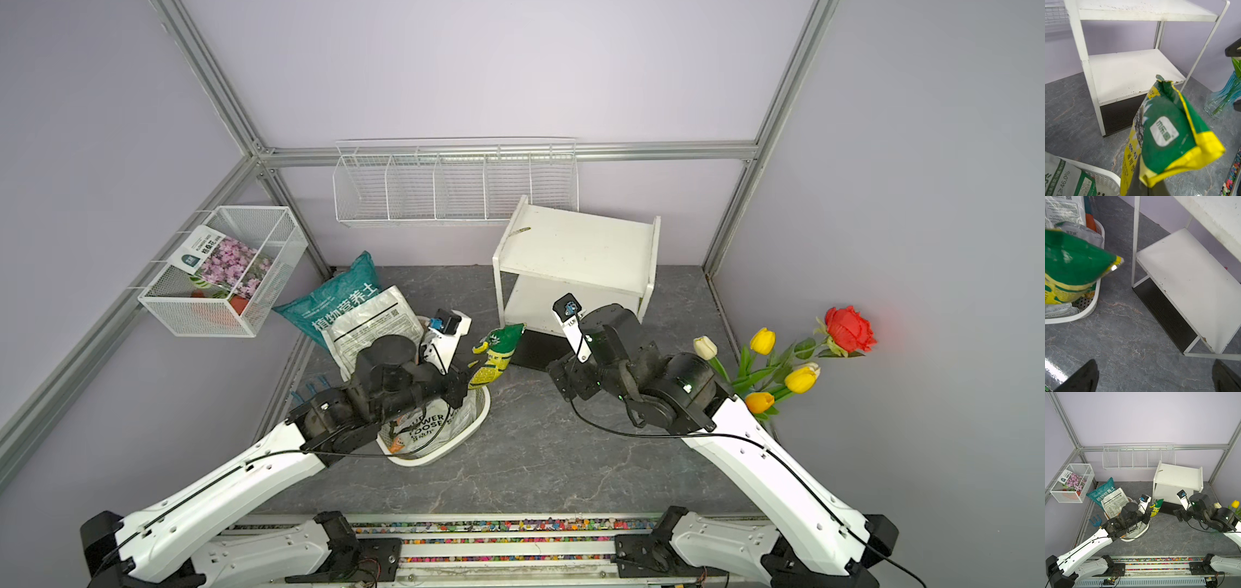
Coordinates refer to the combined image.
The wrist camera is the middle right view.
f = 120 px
Operator: how far left or right do the fingers have to go to be in line with the bag at (1056, 265)
Give it in cm.
Robot: 9.1 left
Operator: if the hand moves 8 cm straight ahead, does it still fall short of the bag at (1056, 265)
Write 1 for yes and 0 for no.
Robot: 0
